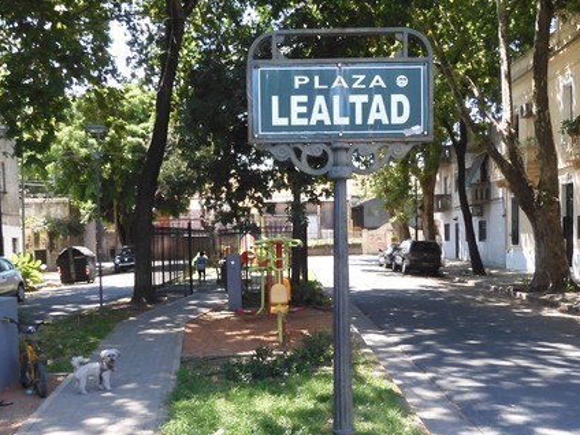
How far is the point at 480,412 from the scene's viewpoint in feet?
24.8

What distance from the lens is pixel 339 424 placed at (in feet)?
11.1

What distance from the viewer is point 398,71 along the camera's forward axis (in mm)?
3432

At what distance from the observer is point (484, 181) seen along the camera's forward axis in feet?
129

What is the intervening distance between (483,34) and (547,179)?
296 inches

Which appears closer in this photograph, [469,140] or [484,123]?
[484,123]

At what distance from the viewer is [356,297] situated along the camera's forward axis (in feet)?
70.1

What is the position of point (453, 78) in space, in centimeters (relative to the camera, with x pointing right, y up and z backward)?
(479, 404, -2161)

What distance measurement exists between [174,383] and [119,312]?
26.0ft

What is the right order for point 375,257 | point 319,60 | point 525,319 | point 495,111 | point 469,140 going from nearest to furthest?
point 319,60, point 525,319, point 495,111, point 469,140, point 375,257

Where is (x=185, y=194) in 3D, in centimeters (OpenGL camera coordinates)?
(-308, 65, -2172)

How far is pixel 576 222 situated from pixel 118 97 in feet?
54.4

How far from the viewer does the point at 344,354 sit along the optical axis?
3.38 metres

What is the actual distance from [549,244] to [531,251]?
1081 centimetres

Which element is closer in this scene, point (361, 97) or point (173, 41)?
point (361, 97)

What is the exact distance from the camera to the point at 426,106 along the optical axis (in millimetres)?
3403

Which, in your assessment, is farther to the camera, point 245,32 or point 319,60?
point 245,32

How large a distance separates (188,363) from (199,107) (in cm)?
717

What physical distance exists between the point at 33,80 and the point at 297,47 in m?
5.52

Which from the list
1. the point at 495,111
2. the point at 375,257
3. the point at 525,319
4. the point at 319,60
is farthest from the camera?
the point at 375,257

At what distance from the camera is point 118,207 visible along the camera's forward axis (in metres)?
50.4

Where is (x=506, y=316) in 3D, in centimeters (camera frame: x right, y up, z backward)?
(482, -220, -1601)

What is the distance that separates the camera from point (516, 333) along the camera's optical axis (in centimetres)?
1326
